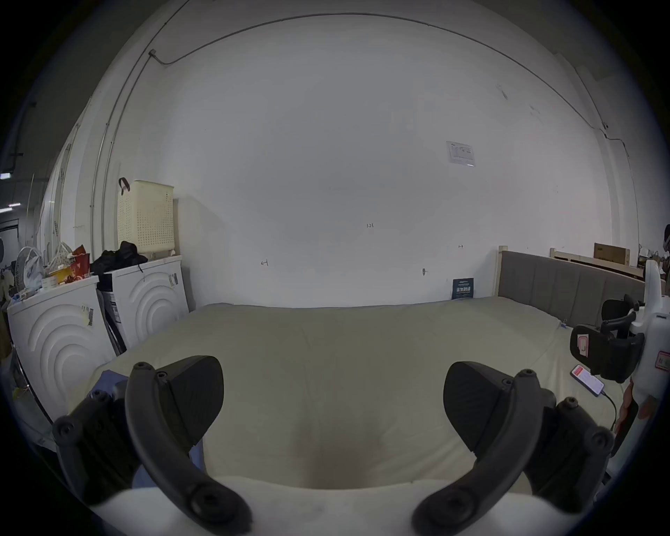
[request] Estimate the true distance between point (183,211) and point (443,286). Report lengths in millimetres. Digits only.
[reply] 1860
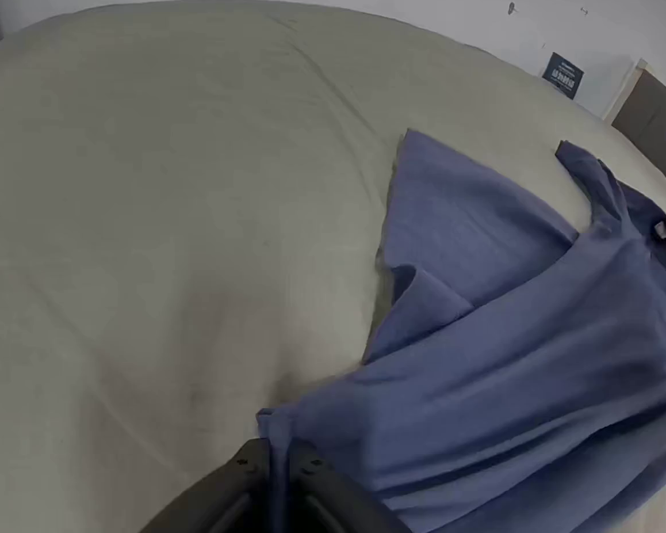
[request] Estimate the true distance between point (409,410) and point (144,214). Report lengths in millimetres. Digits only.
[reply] 169
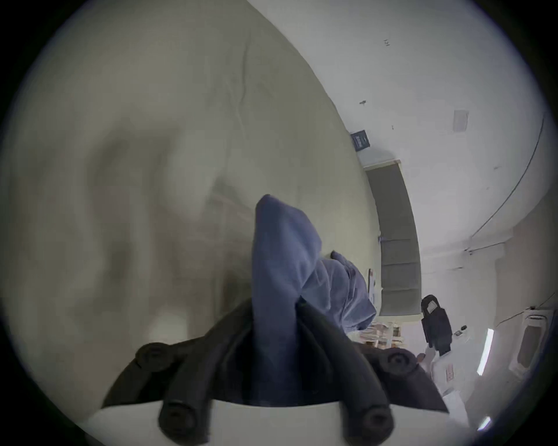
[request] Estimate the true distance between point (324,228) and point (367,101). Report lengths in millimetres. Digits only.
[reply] 1005
